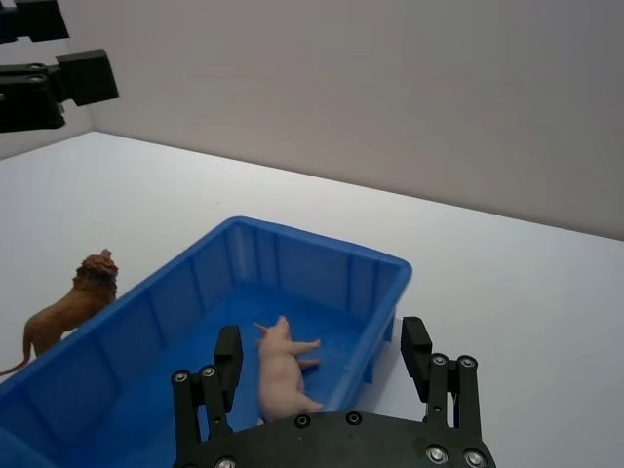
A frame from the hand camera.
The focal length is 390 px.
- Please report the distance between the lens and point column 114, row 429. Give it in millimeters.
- 264 millimeters
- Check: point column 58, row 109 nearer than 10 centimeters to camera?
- No
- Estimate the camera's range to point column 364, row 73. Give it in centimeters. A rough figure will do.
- 50 centimeters
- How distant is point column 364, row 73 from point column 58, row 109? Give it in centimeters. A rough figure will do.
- 42 centimeters
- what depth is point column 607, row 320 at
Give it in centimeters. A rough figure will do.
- 35 centimeters
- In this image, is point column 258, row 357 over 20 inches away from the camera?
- No
